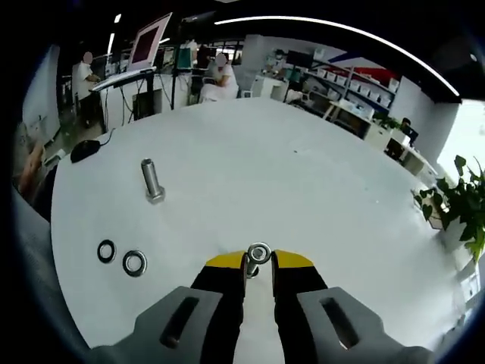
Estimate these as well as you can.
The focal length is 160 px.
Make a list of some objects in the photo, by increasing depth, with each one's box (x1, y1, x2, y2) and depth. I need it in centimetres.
1. metal washer: [122, 250, 147, 278], 14.4 cm
2. silver metal bolt: [141, 158, 165, 204], 20.6 cm
3. white cabinet: [364, 124, 391, 152], 196.5 cm
4. white cabinet: [251, 75, 288, 102], 292.0 cm

